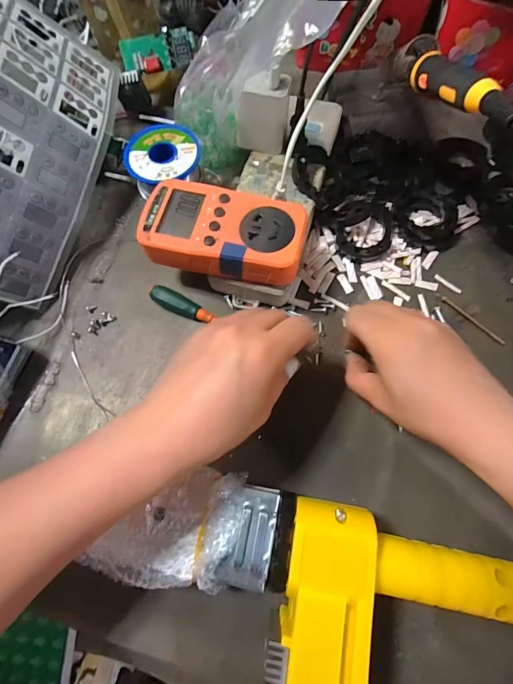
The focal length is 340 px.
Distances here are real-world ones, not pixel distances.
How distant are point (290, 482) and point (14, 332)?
0.279m

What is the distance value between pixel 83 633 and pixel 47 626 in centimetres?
2.6

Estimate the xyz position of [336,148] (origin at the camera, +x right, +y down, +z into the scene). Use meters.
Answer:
(0.081, -0.195, 0.346)

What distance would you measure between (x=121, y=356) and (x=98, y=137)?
20.2cm

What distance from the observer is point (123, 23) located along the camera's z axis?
0.372m

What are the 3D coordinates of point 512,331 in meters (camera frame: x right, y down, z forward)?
(0.224, -0.009, 0.300)

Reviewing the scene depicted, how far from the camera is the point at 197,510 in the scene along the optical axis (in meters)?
0.236

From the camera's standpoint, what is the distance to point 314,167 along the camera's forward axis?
12.78 inches

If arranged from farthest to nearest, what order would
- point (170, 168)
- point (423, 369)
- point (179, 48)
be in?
point (179, 48), point (170, 168), point (423, 369)

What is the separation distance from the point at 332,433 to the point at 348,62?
41.5cm

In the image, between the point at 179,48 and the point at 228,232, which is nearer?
the point at 228,232

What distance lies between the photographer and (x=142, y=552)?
22.8cm

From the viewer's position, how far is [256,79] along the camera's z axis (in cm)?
28.3

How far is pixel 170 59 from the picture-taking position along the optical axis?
1.185 ft

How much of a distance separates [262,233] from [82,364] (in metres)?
0.191

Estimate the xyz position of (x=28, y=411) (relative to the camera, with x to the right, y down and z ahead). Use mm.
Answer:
(-189, 58, 284)

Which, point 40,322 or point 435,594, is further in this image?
point 40,322

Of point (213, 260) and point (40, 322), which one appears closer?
point (213, 260)

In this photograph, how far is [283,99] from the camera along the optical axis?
0.285m

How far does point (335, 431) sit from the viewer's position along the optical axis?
0.904 ft

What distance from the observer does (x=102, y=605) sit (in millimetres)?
242

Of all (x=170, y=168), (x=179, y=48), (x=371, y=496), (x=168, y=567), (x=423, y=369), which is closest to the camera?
(x=423, y=369)

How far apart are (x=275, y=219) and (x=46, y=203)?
0.197 metres
